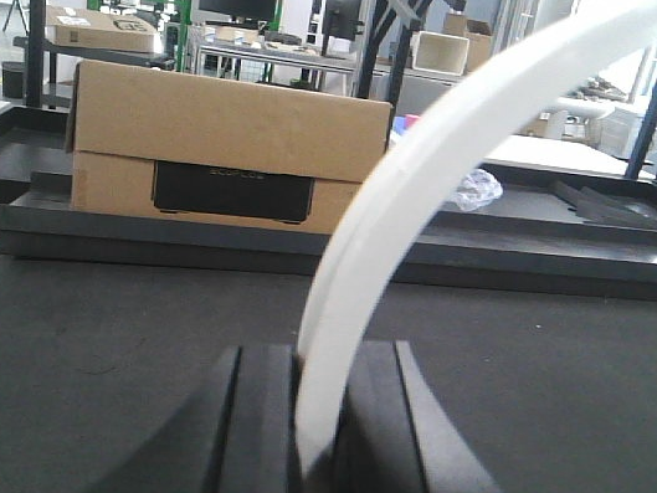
Question: Please identify which of the surface at 167,147 and the pipe near 352,247 is nearest the camera.
Answer: the pipe near 352,247

Question: I need to know which of the surface at 58,175 and the surface at 19,394 is farther from the camera.
Answer: the surface at 58,175

Question: How far would I have to move to get from the surface at 184,226 to the surface at 111,342 in a straight line? A rough figure will do.
Answer: about 22cm

Question: What depth does the camera see the surface at 473,94 at? A rough figure will do.
Answer: about 9cm

Question: Based on this photo, what's the distance between the surface at 19,394 and the pipe near 352,247? A rough figure will do.
Answer: about 64cm

Question: I'm wondering how far the surface at 473,94 is from the surface at 167,147. A rough figure will do.
Answer: about 82cm

Question: What's the depth to the surface at 184,226? A rough figure will do.
Answer: about 88cm

